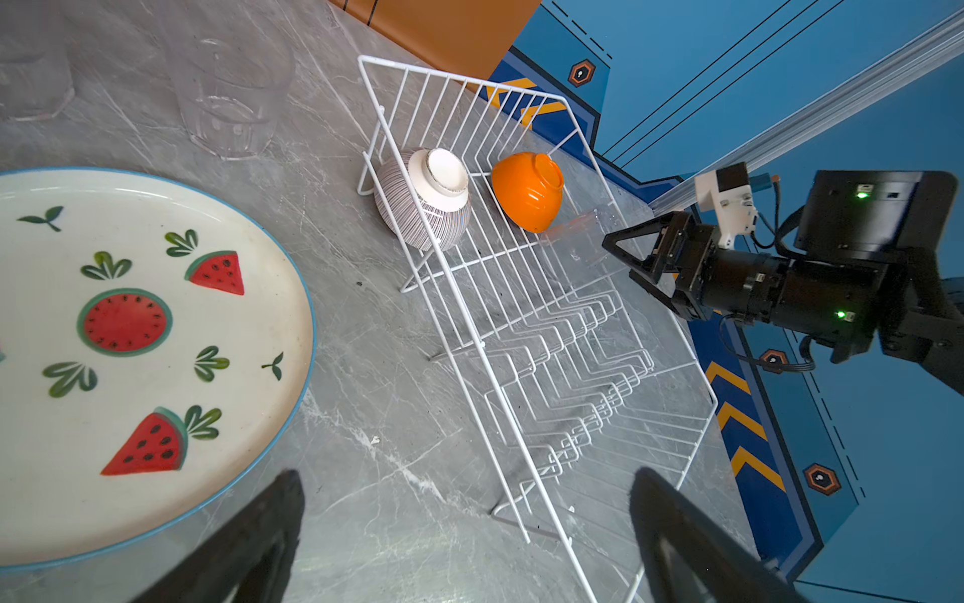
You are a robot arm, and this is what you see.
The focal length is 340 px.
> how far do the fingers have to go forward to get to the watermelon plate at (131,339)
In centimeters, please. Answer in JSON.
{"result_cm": 11.1}
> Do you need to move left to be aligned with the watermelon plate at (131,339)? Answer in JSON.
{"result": true}
